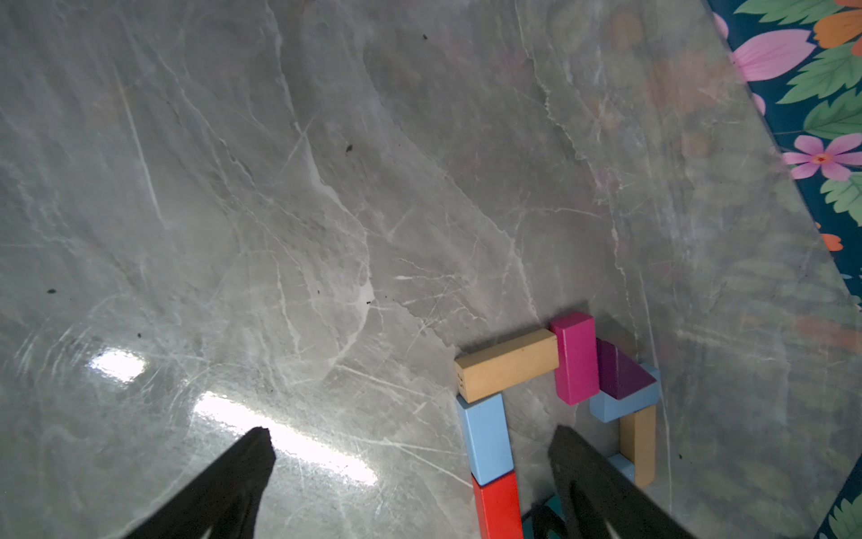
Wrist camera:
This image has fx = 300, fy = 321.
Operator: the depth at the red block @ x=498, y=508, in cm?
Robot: 22.5 cm.
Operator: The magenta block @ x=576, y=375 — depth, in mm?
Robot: 226 mm.
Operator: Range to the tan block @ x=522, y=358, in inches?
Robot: 8.3 in.
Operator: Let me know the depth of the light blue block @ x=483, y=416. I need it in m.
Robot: 0.206 m.
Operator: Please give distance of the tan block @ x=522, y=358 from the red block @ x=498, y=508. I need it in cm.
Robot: 11.1 cm.
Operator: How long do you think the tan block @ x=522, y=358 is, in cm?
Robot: 7.7 cm.
